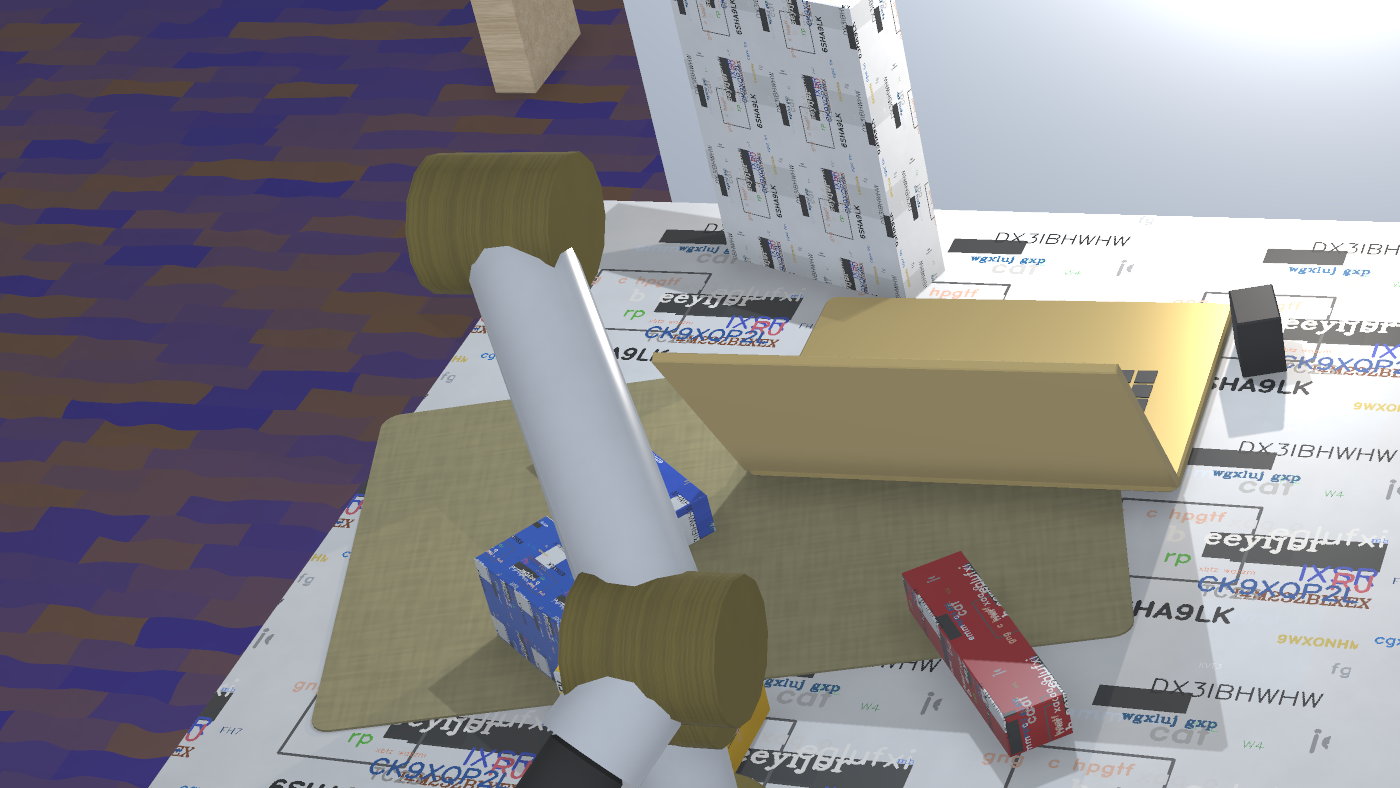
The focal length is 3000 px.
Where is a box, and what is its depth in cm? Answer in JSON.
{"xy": [987, 654], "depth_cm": 209.9}
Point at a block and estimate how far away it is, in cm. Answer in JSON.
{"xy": [1257, 330], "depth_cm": 234.1}
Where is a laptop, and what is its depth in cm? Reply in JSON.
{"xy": [970, 398], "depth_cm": 216.2}
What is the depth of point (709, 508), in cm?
232.7
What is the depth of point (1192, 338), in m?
2.402
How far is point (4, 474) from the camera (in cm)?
375.3
